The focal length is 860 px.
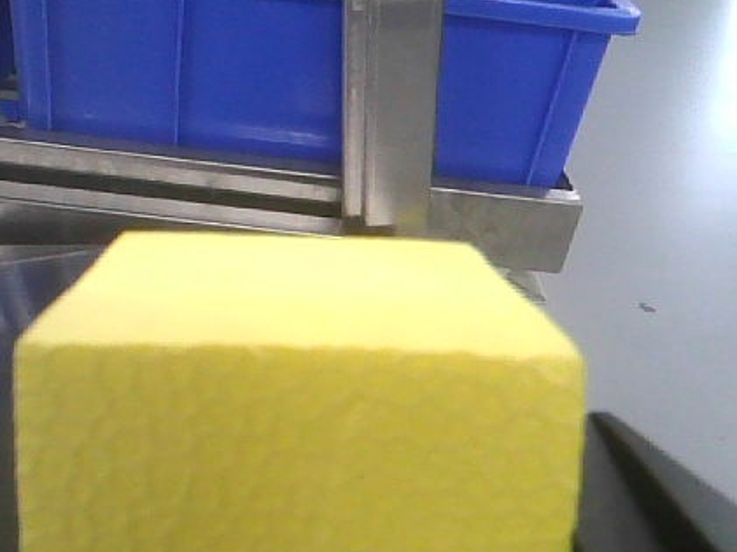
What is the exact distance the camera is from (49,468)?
7.8 cm

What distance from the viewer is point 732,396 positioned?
1724 millimetres

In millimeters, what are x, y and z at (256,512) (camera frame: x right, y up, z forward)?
(-11, -22, 82)

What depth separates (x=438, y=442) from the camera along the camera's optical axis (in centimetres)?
8.1

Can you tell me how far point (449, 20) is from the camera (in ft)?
2.08

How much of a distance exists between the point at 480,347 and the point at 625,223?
2.24 m

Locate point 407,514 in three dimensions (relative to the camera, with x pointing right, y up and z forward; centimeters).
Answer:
(0.4, -2.2, 8.4)

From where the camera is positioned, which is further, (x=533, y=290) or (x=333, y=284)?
(x=533, y=290)

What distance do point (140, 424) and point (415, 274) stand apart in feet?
0.13

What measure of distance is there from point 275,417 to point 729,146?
2.74 metres

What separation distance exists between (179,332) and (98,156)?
60.9 centimetres

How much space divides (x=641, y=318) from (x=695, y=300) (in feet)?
0.49

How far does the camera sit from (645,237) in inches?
85.80

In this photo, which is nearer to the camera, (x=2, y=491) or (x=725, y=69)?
(x=2, y=491)

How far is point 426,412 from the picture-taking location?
0.08m

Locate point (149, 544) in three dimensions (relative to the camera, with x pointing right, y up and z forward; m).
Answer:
(-0.021, -0.025, 0.082)

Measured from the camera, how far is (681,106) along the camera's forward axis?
281.1 centimetres

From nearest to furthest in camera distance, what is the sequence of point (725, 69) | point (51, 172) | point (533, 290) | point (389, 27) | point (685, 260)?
point (389, 27), point (51, 172), point (533, 290), point (685, 260), point (725, 69)

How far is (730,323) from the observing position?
191.4 cm

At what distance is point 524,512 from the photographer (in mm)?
85

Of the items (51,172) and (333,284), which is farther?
(51,172)

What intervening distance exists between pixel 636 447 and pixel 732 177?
2524mm

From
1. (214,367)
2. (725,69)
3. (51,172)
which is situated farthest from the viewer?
(725,69)
